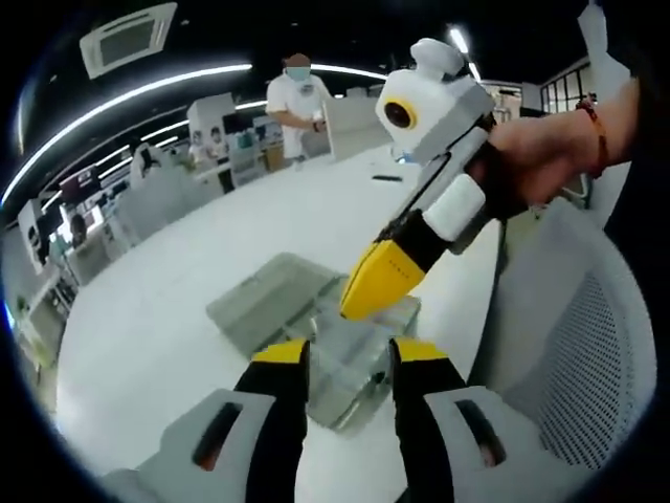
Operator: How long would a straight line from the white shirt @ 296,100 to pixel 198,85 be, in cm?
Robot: 374.3 centimeters
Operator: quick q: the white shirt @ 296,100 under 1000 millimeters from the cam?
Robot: No
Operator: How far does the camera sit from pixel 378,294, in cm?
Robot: 11.3 centimeters
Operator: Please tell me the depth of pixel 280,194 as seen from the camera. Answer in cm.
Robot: 83.5 centimeters
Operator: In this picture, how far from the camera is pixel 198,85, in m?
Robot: 2.881 meters
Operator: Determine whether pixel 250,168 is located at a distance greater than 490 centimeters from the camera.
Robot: No
